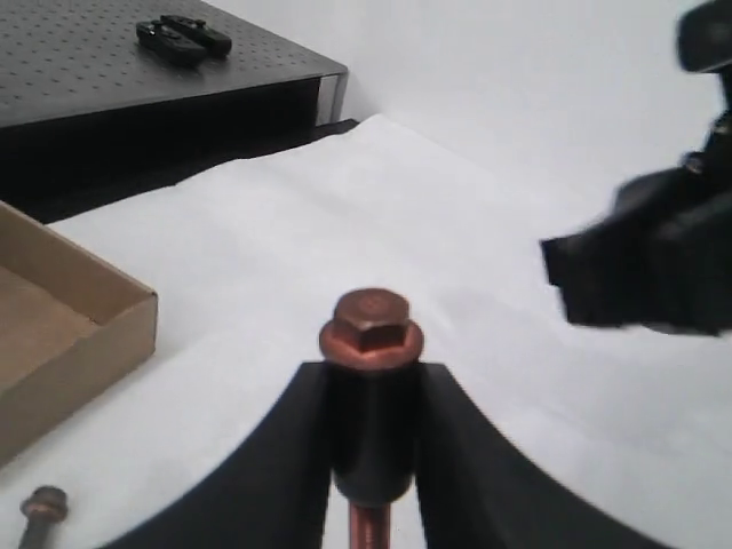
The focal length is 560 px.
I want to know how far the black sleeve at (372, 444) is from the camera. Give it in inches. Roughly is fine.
Approximately 4 in.

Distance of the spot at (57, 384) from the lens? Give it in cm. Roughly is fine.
The camera is 29 cm from the spot at (57, 384).

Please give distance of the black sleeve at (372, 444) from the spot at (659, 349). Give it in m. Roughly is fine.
About 0.48 m, straight-line.

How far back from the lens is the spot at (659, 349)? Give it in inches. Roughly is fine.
About 20 in.

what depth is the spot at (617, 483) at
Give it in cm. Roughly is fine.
Estimated at 37 cm.

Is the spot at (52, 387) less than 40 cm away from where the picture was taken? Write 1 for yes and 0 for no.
1

